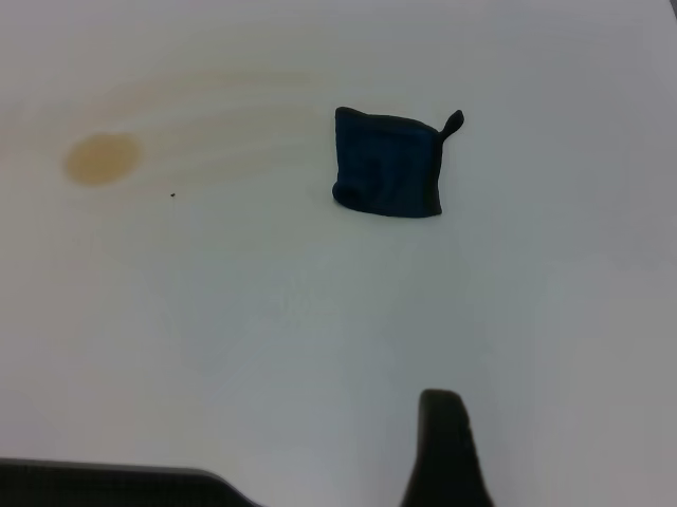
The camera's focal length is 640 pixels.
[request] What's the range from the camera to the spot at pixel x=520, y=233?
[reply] 0.566 m
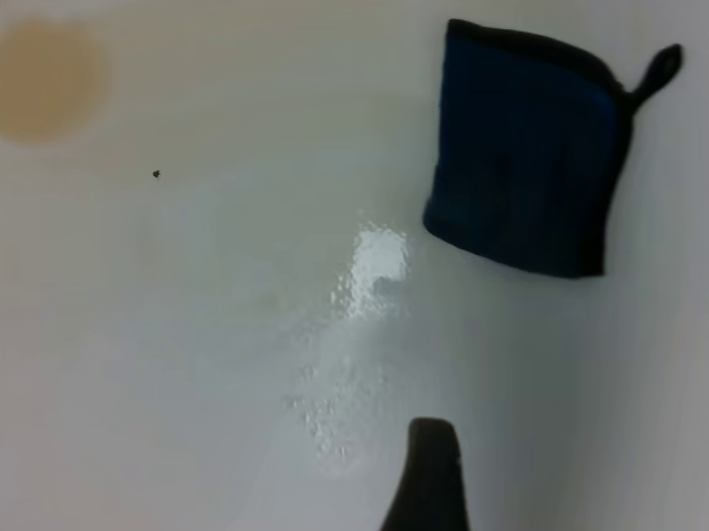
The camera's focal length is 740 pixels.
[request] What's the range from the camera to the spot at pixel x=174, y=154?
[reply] 0.411 m
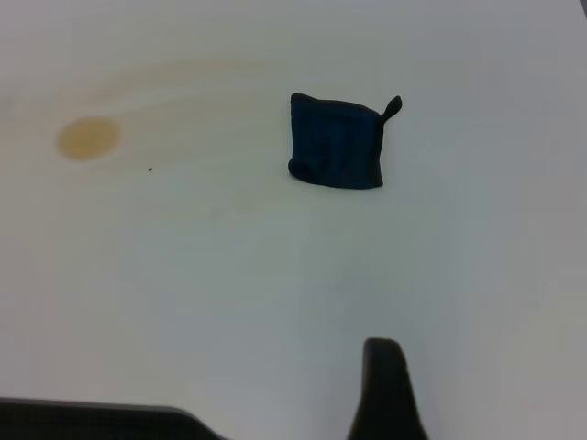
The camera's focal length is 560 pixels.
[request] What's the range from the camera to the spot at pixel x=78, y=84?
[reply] 0.660 m
